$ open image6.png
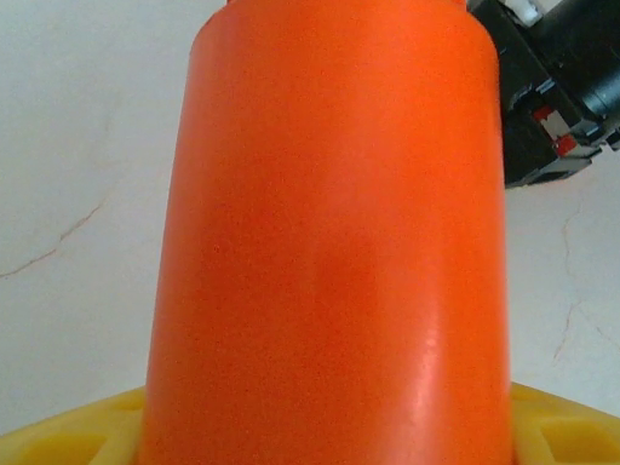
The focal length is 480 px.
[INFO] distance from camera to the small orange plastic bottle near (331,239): 56 millimetres.
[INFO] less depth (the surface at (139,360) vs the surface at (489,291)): The surface at (489,291).
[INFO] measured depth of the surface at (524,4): 193 millimetres.
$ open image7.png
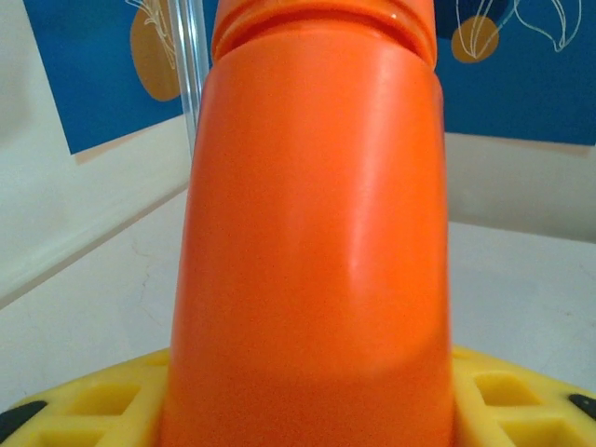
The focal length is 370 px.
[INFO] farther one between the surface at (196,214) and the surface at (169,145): The surface at (169,145).
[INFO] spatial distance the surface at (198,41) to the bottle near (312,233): 684 millimetres.
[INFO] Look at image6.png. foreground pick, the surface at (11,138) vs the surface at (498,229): The surface at (498,229).
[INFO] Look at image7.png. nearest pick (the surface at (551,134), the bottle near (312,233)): The bottle near (312,233).
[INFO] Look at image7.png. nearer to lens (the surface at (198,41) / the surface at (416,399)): The surface at (416,399).
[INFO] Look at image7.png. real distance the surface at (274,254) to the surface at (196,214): 18 millimetres.
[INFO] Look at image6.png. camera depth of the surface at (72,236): 235 millimetres.
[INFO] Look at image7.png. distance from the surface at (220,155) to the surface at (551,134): 615 millimetres.
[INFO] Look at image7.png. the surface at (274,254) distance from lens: 54 millimetres.
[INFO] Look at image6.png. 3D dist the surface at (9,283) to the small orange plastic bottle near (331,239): 219 millimetres.
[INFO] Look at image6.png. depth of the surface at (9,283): 220 millimetres.
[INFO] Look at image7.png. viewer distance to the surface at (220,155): 61 millimetres.
